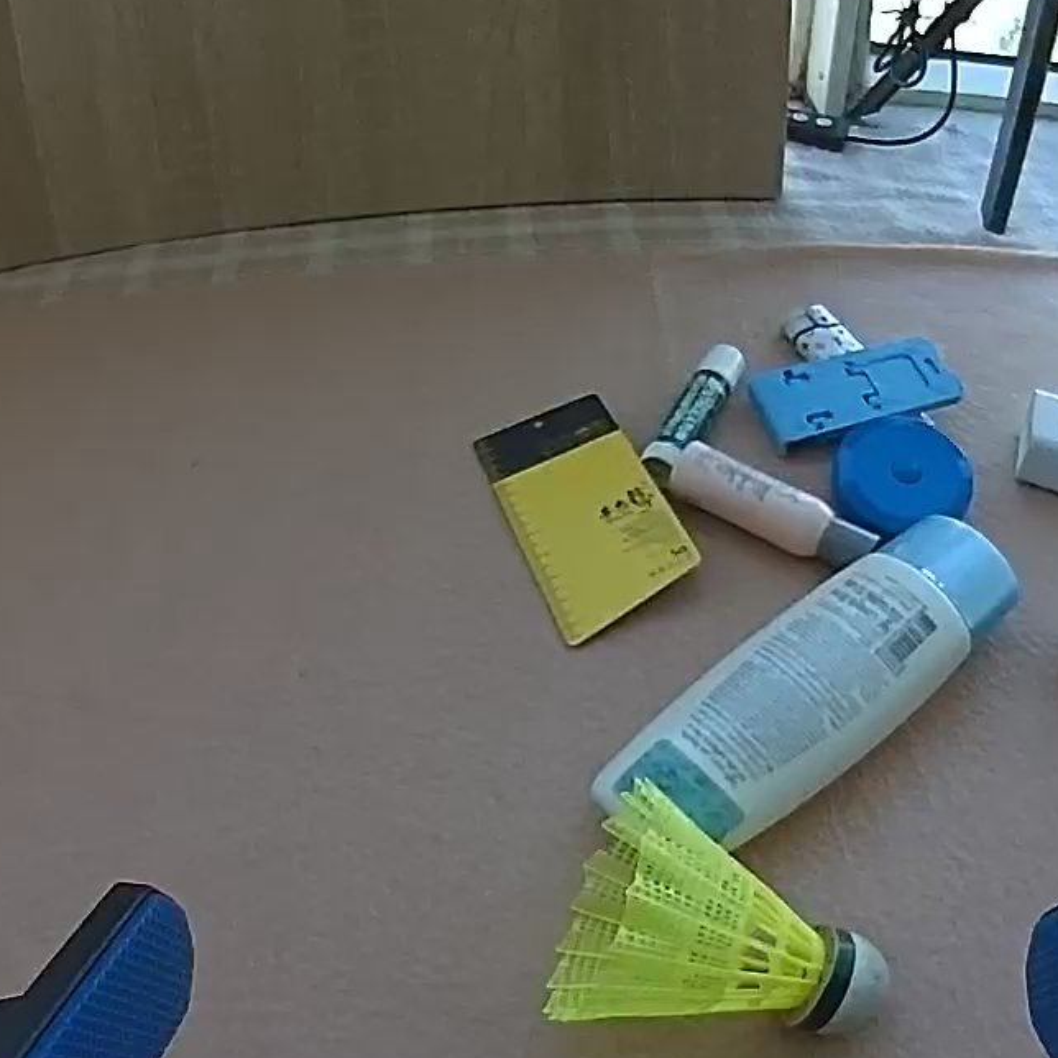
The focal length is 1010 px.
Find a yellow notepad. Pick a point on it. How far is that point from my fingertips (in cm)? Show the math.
Where the fingertips would meet: at (611, 860), depth ≈ 13.1 cm
Yellow notepad: at (592, 521), depth ≈ 33.7 cm
Forward = object depth - fingertip depth = 33.7 - 13.1 = 20.6 cm
Right of the fingertips ≈ -0.7 cm
Down from the fingertips ≈ -6.0 cm
Total distance = √(forward² + right² + down²) = √(20.6² + (-0.7)² + (-6.0)²) = 21.5 cm
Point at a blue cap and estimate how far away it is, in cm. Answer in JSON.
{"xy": [955, 572], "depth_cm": 29.4}
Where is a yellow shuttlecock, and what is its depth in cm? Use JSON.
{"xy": [707, 940], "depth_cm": 21.0}
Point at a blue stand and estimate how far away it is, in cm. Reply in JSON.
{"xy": [855, 393], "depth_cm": 36.8}
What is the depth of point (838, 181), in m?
0.50
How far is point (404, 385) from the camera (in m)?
0.39
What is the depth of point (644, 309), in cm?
42.1
